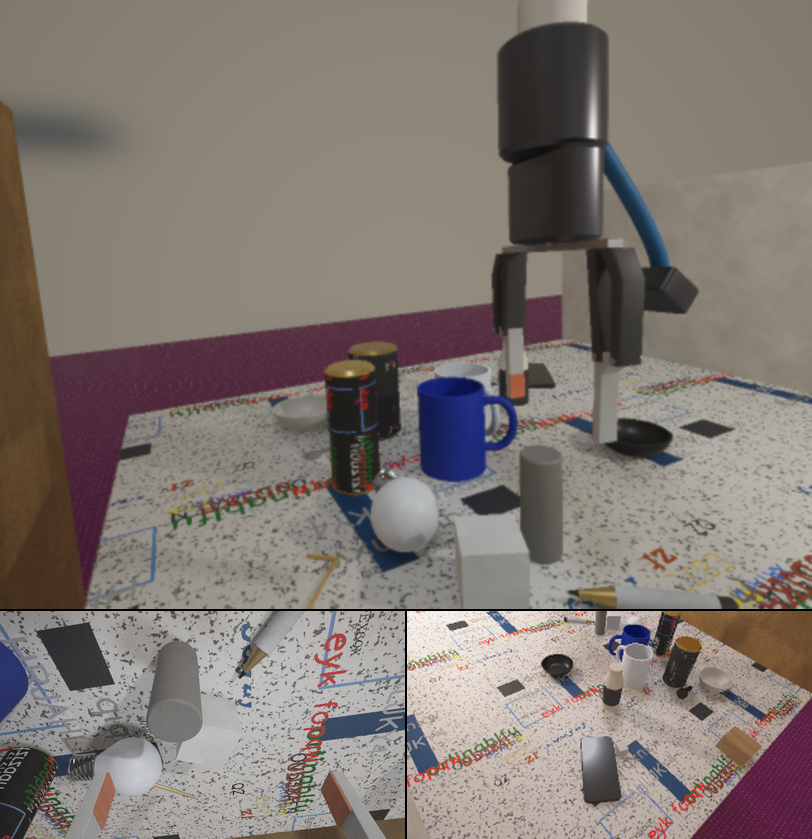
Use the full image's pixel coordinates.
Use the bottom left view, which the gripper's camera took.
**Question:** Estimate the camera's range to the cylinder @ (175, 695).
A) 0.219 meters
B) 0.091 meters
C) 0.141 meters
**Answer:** C

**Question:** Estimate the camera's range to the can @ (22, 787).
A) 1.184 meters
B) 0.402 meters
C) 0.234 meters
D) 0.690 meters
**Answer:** C

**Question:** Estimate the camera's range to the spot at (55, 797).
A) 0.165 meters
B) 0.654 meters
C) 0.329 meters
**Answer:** C

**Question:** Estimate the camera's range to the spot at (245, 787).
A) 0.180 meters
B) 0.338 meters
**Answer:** B

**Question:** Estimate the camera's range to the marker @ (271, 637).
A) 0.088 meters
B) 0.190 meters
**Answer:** B

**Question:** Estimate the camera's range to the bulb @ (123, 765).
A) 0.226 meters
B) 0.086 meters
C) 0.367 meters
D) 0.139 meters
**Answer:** A

